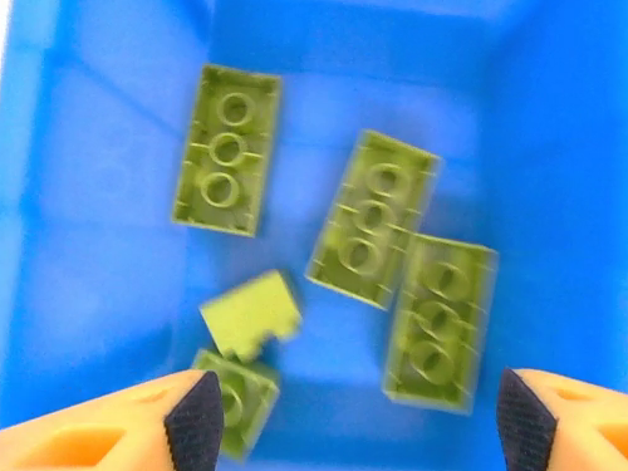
If you edit the photo so the glossy lime brick @ (227, 155) and the green lego @ (445, 297) trade places, would the glossy lime brick @ (227, 155) then be on the right or left of the green lego @ (445, 297)?
[1] right
[2] left
Answer:
[1]
From the camera's view, which side of the green lego @ (445, 297) should you push, right or left, to slide it away from the glossy lime brick @ (227, 155)?
[1] left
[2] right
Answer:
[1]
